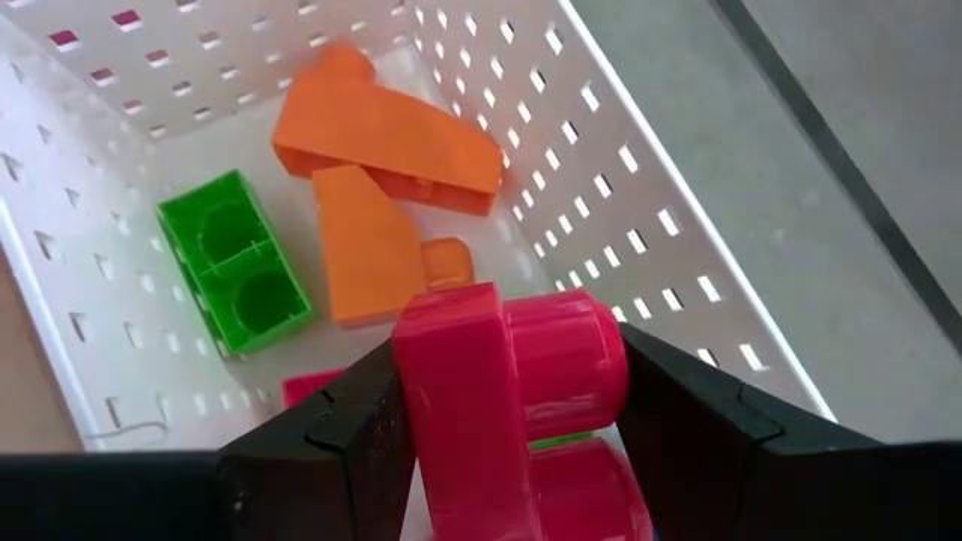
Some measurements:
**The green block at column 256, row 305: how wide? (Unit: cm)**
3.5 cm.

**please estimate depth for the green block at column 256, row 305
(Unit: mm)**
190 mm.

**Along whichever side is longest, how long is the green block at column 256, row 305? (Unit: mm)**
67 mm.

